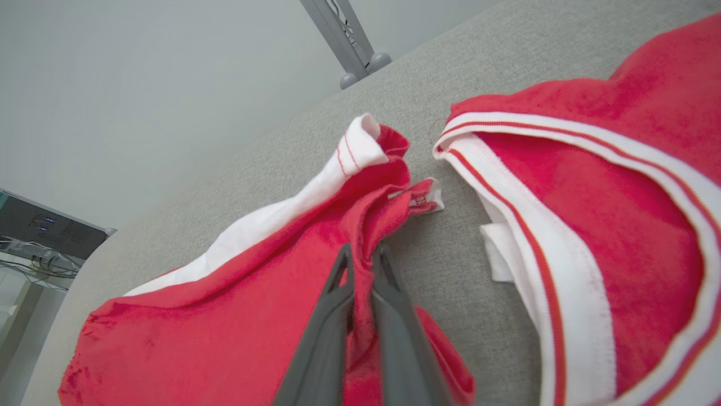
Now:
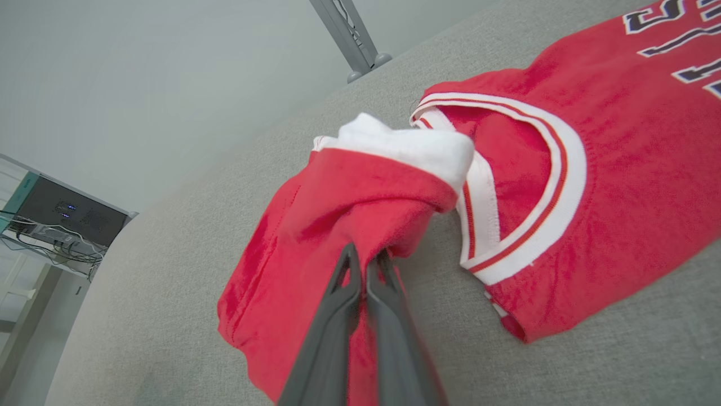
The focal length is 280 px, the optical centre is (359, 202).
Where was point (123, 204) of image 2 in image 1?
[99, 221]
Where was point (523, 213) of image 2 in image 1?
[658, 345]
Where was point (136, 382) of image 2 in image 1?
out of view
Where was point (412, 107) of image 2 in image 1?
[431, 127]
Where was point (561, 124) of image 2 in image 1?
[699, 180]
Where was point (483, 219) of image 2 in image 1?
[589, 353]
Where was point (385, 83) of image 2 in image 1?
[390, 91]
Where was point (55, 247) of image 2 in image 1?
[34, 262]
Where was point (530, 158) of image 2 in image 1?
[663, 241]
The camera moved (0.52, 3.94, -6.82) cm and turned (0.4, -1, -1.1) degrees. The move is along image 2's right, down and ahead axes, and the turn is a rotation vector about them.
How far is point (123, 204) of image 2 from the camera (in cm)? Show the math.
Same point in image 1: (99, 221)
Lens distortion: too large to triangulate
Estimated depth ≈ 95.4 cm
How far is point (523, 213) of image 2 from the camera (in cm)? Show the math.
Same point in image 1: (658, 345)
Lens distortion: too large to triangulate
Estimated depth ≈ 14.3 cm
